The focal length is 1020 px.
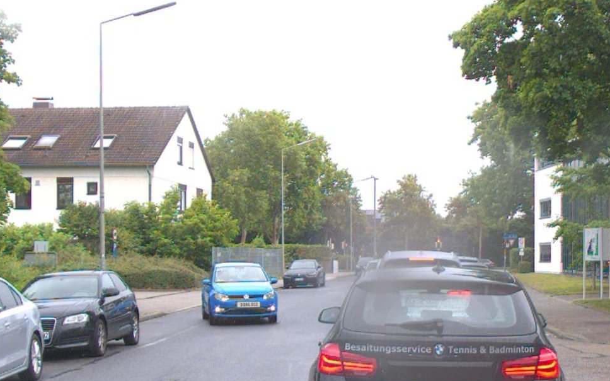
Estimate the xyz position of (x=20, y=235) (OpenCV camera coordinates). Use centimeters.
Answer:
(-1284, 196, 4721)

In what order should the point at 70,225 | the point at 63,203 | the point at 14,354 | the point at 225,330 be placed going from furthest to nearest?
1. the point at 63,203
2. the point at 70,225
3. the point at 225,330
4. the point at 14,354

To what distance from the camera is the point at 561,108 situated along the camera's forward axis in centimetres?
2550

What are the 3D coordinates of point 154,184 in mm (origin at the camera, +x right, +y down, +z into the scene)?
(-8306, -304, 57400)

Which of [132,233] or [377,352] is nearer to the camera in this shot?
[377,352]

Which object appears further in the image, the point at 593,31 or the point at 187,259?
the point at 187,259

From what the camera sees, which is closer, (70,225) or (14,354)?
(14,354)

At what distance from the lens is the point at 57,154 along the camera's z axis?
2327 inches

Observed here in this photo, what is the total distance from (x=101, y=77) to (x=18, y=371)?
810 inches

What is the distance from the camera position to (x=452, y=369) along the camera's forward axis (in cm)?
617

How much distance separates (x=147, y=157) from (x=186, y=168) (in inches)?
235

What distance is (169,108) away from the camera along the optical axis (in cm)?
6372

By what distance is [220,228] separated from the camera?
53641mm

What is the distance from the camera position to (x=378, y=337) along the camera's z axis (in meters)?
6.18

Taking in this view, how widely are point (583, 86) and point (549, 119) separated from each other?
2231 mm

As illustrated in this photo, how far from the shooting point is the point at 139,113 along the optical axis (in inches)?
2507

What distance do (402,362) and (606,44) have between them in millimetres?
20688

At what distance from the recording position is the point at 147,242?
5314cm

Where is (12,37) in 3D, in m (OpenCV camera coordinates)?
(-7.69, -3.83, 27.92)

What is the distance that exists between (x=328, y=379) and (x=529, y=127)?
24.0 m

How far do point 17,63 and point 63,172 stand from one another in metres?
29.7

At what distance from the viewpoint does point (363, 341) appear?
20.4 ft

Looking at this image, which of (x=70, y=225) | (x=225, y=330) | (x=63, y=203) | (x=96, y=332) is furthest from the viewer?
(x=63, y=203)
